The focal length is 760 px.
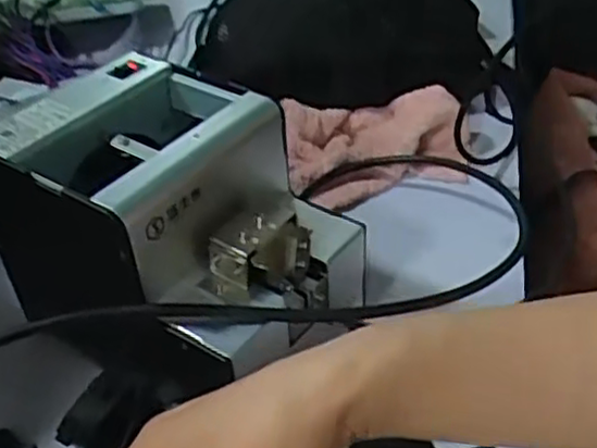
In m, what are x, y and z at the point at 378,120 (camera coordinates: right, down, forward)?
(0.071, -0.091, 0.666)

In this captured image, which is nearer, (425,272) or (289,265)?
(289,265)

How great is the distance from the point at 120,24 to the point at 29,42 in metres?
0.110

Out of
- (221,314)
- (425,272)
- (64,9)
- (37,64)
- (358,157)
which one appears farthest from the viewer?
(64,9)

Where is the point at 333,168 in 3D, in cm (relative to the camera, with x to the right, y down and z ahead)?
(2.8, -4.4, 60.4)

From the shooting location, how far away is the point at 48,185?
0.390 meters

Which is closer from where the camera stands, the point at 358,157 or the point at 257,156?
the point at 257,156

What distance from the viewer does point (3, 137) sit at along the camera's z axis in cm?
41.4

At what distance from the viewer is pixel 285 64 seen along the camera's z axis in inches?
27.50

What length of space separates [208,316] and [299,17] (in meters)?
0.376

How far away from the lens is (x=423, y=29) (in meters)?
0.729

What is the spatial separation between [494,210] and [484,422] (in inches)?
9.97

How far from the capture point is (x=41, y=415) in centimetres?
43.8

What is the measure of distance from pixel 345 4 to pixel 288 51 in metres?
0.065

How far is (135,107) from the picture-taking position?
46.9 centimetres

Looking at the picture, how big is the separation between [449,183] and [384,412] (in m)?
0.303

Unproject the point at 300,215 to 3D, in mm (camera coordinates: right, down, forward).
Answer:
(2, -5, 461)

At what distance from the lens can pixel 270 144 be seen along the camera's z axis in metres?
0.457

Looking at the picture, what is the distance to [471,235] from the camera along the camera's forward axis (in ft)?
1.824

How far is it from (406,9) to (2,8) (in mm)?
404

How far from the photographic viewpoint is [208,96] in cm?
46.4

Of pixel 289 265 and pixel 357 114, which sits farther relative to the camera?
pixel 357 114

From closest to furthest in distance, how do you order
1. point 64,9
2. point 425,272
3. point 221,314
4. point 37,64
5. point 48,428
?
point 221,314 → point 48,428 → point 425,272 → point 37,64 → point 64,9
